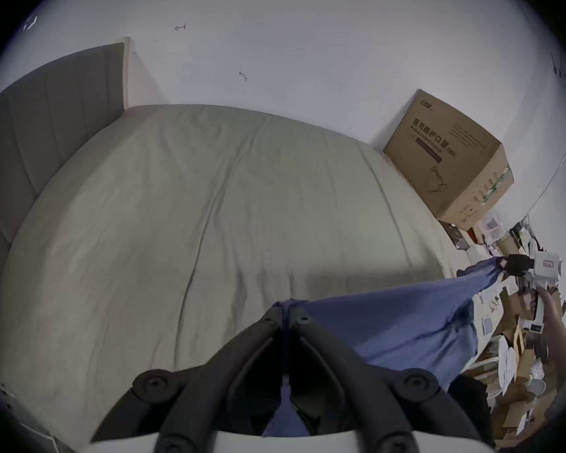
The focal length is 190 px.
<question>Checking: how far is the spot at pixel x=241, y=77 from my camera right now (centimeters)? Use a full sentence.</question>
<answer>The distance from the camera to the spot at pixel x=241, y=77 is 66.1cm.</answer>
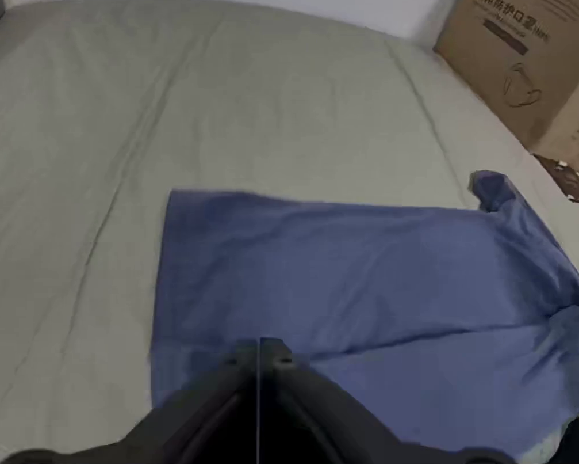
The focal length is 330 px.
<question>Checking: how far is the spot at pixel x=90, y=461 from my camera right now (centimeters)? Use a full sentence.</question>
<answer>The distance from the camera to the spot at pixel x=90, y=461 is 4.8cm.</answer>
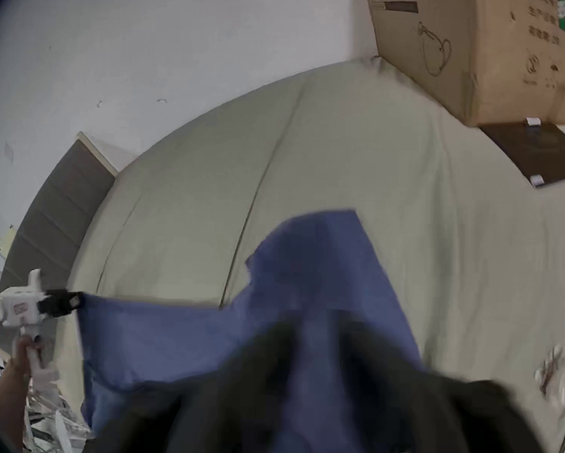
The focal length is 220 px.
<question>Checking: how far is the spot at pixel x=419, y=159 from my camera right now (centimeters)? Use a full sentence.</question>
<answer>The distance from the camera to the spot at pixel x=419, y=159 is 26.6cm.</answer>
